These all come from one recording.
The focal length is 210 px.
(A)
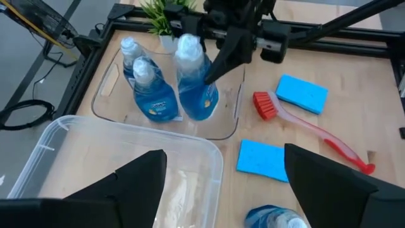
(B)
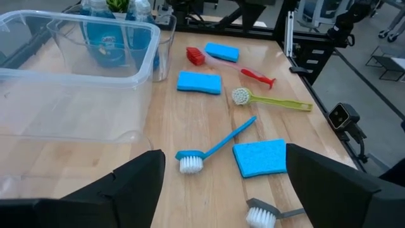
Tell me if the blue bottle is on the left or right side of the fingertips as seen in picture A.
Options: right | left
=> right
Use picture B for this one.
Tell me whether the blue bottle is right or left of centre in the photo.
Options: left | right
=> left
